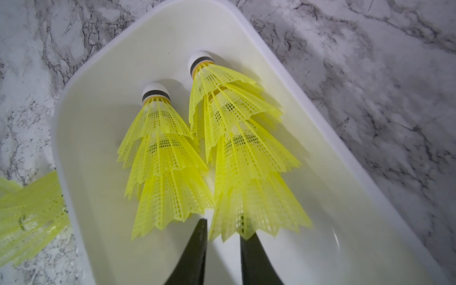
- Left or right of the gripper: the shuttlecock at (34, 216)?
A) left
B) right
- A)
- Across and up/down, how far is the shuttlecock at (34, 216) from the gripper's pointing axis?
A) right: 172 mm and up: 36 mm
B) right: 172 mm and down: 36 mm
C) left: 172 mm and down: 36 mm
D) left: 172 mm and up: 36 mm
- C)
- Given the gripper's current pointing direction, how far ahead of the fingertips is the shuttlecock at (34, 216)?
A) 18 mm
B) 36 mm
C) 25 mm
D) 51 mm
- B)
